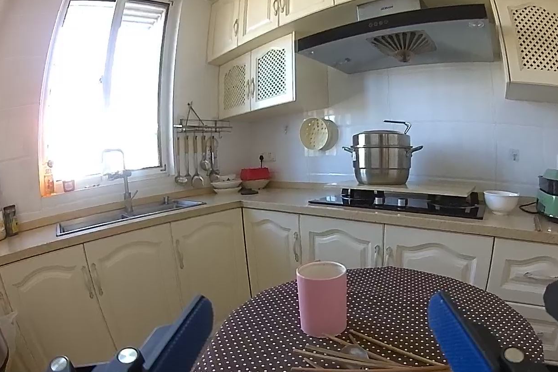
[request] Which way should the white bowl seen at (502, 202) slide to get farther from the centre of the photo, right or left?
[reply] right
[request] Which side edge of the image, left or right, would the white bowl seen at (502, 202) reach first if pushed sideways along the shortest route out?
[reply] right
